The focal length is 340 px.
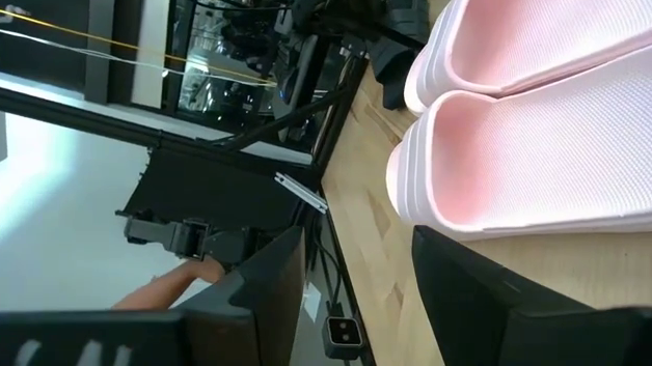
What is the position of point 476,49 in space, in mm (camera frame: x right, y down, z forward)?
(106, -95, 236)

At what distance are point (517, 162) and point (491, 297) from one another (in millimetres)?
167

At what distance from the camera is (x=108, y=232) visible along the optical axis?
122.66 inches

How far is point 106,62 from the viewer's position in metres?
3.517

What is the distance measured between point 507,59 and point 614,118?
95 millimetres

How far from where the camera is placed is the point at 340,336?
17.42 inches

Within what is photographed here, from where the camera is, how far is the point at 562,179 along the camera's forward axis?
6.80 inches

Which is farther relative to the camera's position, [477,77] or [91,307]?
[91,307]

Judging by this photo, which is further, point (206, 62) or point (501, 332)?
point (206, 62)

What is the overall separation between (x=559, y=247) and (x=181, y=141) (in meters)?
0.728

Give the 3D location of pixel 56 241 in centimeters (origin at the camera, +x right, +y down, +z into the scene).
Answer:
(-236.0, 50.9, 295.9)

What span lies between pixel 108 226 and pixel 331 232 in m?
3.206

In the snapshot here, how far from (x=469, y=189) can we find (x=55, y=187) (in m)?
3.913

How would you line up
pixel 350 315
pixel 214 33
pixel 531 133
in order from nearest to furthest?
pixel 531 133
pixel 350 315
pixel 214 33

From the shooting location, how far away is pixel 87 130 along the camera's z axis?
2.263ft

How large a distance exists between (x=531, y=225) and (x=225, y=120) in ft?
13.423

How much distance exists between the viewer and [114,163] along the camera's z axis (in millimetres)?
3380

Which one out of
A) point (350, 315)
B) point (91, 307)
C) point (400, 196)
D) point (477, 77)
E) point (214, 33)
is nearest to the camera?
point (477, 77)

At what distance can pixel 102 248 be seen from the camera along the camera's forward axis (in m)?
3.049

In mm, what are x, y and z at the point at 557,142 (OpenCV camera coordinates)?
(125, -22, 180)

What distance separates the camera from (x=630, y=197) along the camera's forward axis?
0.140m

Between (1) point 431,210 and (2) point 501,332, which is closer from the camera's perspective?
(2) point 501,332

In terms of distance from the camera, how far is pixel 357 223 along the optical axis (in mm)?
572
